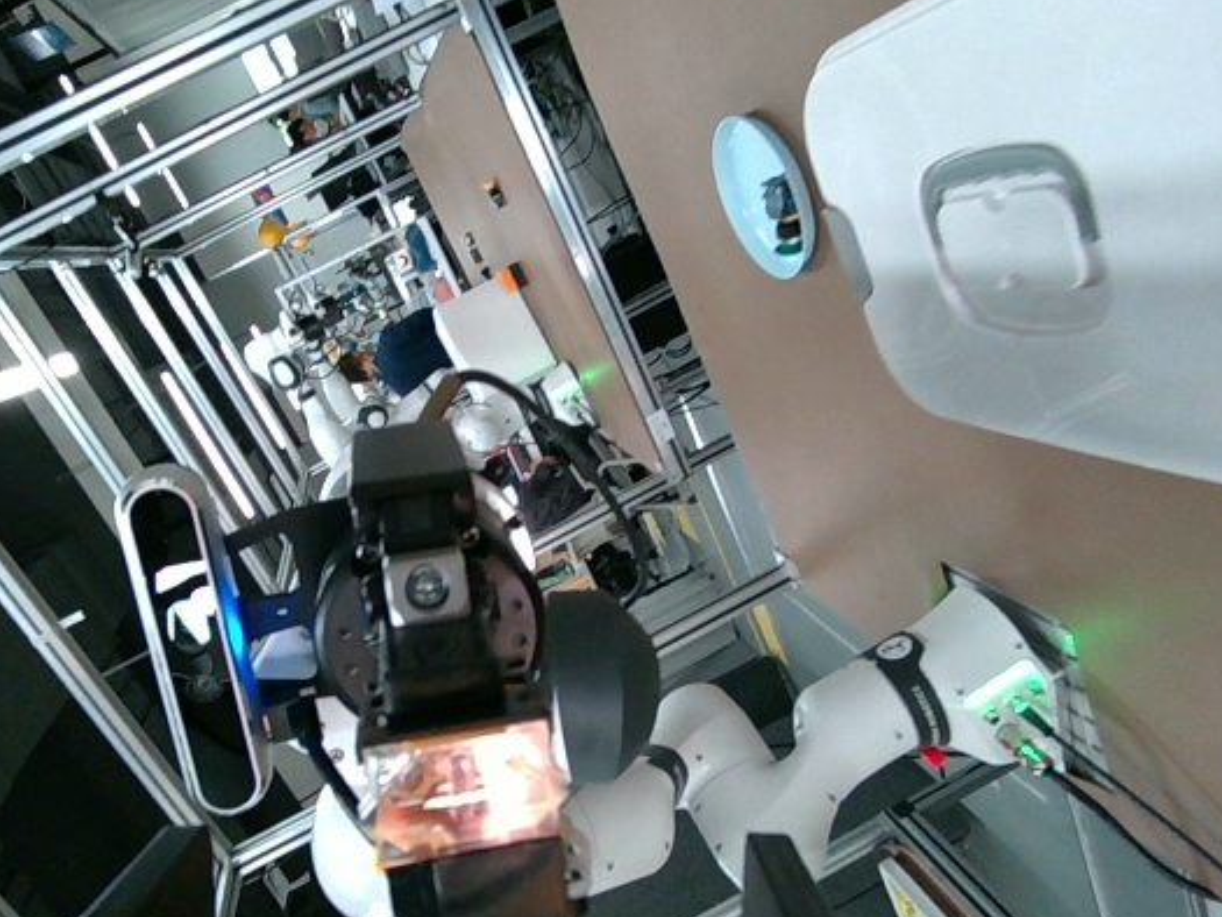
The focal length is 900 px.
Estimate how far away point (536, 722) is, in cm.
27.5
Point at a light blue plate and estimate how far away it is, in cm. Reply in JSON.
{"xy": [750, 154], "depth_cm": 96.1}
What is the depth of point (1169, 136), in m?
0.331
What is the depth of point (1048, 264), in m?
0.423
